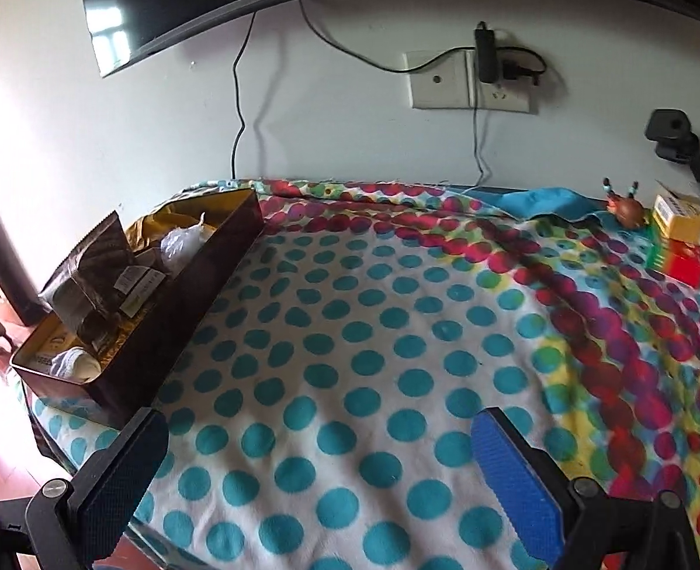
**depth of the spot at [184, 271]
I need it in inches.**
11.6 in from the camera.

**What is the true 3D distance from the dotted worktop @ [380, 377] to the spot at [421, 354], in inches?**
I'd say 1.4 in.

**Checking: how far is the dotted worktop @ [380, 377] from my camera right now, in inches?**
Its depth is about 9.4 in.

**closer to camera: the spot at [406, 58] or the spot at [422, 337]?**
the spot at [422, 337]

**Guess how far the spot at [421, 354] is from the lens. I need it in inches.**
10.0 in or so.

**whats closer to the camera the spot at [391, 170] or the spot at [555, 378]**
It's the spot at [555, 378].

